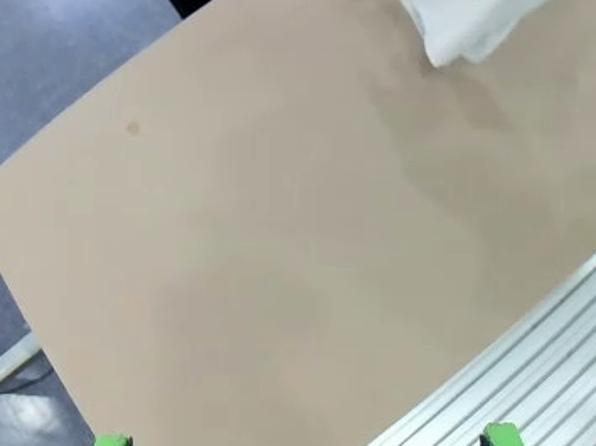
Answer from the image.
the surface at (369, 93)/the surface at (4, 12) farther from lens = surface at (4, 12)
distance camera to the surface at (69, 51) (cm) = 197.5
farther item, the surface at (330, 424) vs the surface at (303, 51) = surface at (303, 51)
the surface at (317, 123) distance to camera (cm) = 75.2
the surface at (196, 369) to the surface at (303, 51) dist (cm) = 42.7
